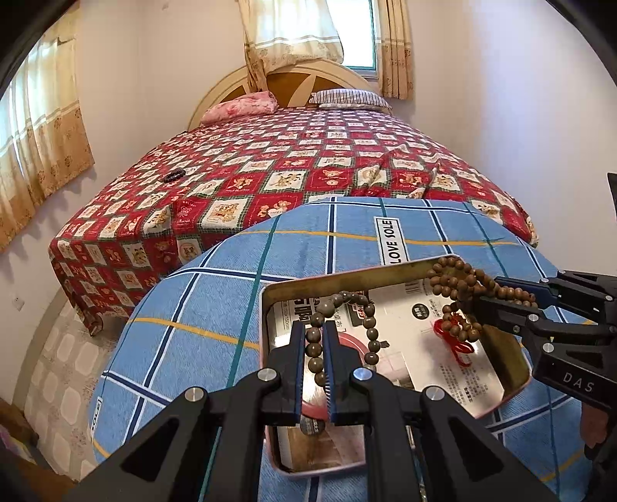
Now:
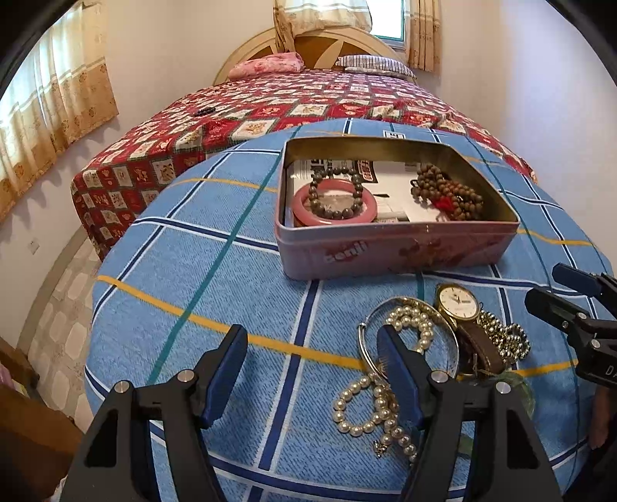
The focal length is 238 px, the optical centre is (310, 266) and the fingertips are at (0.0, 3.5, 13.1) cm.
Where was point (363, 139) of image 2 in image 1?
[355, 273]
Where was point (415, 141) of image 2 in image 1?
[417, 259]
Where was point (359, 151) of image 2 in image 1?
[351, 282]
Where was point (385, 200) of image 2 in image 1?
[385, 353]
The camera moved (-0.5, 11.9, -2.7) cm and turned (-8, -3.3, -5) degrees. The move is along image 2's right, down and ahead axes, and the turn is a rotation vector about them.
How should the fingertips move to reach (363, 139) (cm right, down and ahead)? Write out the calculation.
Match in image 1: (355, 273)
Lens distortion: too large to triangulate
Depth ≈ 22.8 cm
Right of the camera ≈ 5.7 cm
Down from the camera ≈ -13.7 cm
Offset = (right, down, depth) - fingertips = (5.7, -13.7, 22.8) - (0.0, 3.5, 13.1) = (5.7, -17.2, 9.7) cm
If I closed now, would that point be between the fingertips? no
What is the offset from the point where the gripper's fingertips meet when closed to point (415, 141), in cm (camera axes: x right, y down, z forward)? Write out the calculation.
Match in image 1: (417, 259)
Lens distortion: too large to triangulate
Depth ≈ 22.6 cm
Right of the camera ≈ 11.9 cm
Down from the camera ≈ -14.2 cm
Offset = (right, down, depth) - fingertips = (11.9, -14.2, 22.6) - (0.0, 3.5, 13.1) = (11.9, -17.7, 9.5) cm
If I closed now, would that point be between the fingertips? no
